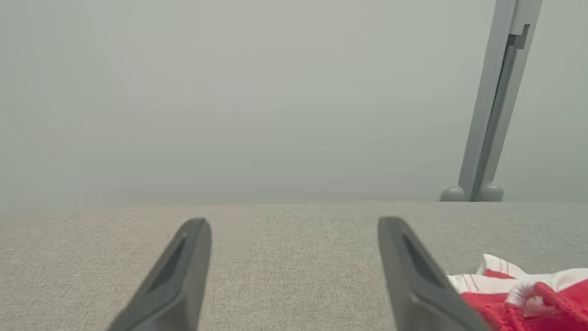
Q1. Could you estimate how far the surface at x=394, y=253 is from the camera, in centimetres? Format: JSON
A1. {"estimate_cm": 9.2}

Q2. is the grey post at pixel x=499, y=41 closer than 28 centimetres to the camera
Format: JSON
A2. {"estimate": false}

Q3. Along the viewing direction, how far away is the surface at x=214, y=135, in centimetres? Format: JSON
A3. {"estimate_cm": 68.3}

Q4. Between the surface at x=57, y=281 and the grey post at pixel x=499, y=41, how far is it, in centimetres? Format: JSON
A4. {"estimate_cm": 64.6}

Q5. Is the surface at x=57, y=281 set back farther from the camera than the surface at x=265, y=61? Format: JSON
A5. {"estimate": false}

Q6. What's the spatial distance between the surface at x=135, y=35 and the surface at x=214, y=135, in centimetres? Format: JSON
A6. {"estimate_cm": 18.0}

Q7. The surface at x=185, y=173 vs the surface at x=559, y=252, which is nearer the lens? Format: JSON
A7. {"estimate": "surface at x=559, y=252"}

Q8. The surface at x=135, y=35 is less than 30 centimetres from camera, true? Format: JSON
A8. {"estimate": false}

